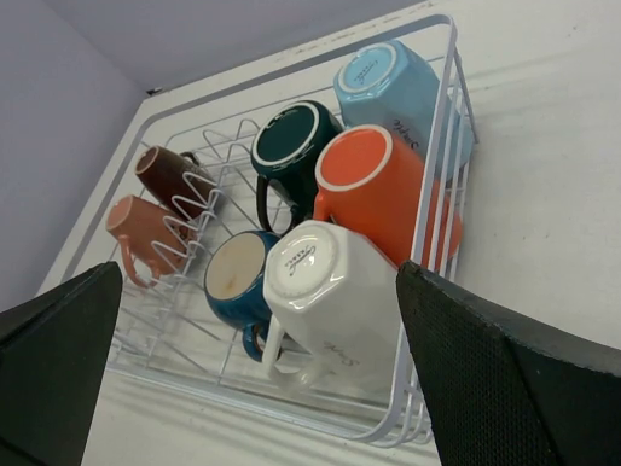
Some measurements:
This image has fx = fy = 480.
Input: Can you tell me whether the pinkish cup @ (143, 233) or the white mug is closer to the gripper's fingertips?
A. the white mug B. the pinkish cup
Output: A. the white mug
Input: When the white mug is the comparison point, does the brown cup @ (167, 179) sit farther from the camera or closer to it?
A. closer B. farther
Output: B. farther
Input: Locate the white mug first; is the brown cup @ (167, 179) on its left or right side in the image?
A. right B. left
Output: B. left
